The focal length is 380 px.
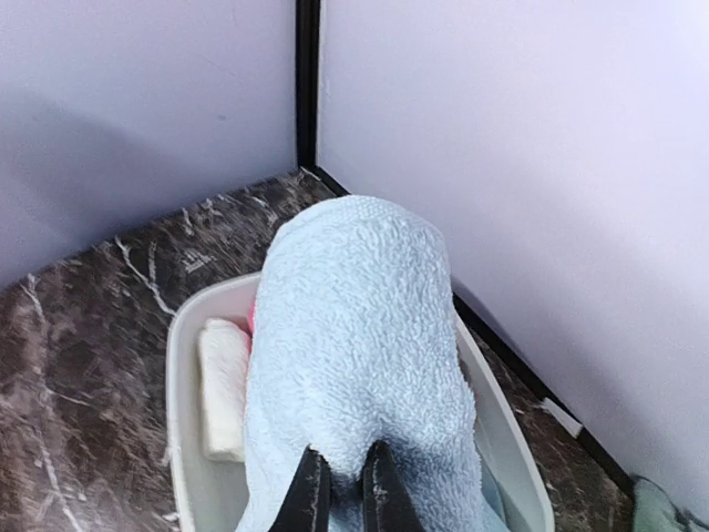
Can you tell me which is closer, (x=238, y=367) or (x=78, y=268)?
(x=238, y=367)

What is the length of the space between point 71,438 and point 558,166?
567mm

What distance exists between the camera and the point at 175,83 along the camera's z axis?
1.579 feet

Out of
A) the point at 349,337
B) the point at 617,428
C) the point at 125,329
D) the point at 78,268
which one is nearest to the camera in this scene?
the point at 349,337

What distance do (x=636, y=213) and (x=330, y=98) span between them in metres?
0.483

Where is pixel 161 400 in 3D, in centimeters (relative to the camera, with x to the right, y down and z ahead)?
(-19.6, 14.3, 35.8)

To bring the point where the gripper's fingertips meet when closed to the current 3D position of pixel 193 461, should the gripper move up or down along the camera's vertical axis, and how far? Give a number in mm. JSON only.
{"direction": "down", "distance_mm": 106}

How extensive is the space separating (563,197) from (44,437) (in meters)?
0.597

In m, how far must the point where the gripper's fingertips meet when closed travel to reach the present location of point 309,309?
0.042

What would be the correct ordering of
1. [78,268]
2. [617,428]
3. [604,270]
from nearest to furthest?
[604,270]
[617,428]
[78,268]

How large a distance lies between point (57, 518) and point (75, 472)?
0.056 meters

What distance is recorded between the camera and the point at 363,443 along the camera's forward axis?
78 millimetres

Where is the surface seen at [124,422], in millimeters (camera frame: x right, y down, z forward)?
(-233, 165, 334)

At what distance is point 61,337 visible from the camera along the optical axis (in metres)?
0.392

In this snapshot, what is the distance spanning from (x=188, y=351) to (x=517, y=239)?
0.355 metres

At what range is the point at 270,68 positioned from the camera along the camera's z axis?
55.7 cm

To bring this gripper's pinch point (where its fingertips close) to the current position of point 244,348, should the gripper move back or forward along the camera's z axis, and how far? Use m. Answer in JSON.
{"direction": "forward", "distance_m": 0.257}

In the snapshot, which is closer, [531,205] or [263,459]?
[263,459]

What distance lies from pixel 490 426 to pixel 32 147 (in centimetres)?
66.0

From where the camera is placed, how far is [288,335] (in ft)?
0.308

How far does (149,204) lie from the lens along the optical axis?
58.1 centimetres

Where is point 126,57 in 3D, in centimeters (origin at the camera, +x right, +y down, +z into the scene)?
(-30.0, -28.9, 40.9)

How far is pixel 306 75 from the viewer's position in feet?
1.887

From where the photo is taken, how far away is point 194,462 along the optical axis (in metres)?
0.265

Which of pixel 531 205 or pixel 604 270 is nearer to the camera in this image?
pixel 604 270

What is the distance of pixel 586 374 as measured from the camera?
34.9 cm

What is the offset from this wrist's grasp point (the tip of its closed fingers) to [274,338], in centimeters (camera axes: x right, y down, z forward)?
(-1.9, -3.3, 0.3)
